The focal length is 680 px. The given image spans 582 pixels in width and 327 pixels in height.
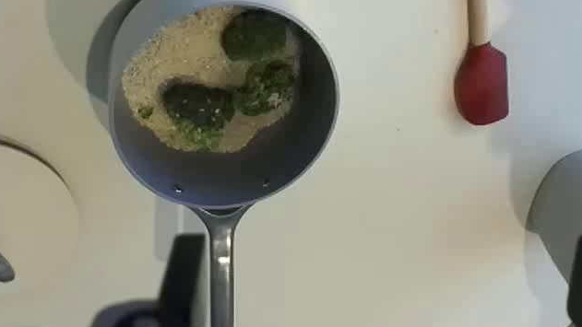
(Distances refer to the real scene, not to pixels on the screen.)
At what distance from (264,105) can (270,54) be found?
0.158ft

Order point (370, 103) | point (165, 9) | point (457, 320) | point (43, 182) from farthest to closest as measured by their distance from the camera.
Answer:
point (457, 320)
point (370, 103)
point (43, 182)
point (165, 9)

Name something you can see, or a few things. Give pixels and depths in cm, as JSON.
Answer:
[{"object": "table", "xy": [384, 164], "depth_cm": 79.3}, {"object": "pot", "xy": [302, 141], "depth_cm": 64.8}, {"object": "food", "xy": [200, 108], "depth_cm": 64.0}]

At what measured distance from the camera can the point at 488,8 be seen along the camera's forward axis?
724 millimetres

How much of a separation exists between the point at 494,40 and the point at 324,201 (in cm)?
25.8

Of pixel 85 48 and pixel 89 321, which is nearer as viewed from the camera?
pixel 85 48

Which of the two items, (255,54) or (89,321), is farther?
(89,321)

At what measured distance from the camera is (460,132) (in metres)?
0.800

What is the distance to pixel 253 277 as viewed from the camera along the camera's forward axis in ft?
2.724

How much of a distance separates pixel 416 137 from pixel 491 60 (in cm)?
11.7

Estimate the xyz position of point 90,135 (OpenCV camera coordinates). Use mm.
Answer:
(-203, -28, 679)

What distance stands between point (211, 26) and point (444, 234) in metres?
0.426

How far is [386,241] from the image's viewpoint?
0.858m

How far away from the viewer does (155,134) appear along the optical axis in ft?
2.193

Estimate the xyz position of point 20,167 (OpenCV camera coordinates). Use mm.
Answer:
(-269, 4, 662)

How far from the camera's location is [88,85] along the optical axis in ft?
2.138

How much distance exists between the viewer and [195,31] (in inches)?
24.81

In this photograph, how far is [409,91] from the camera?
75.3 centimetres
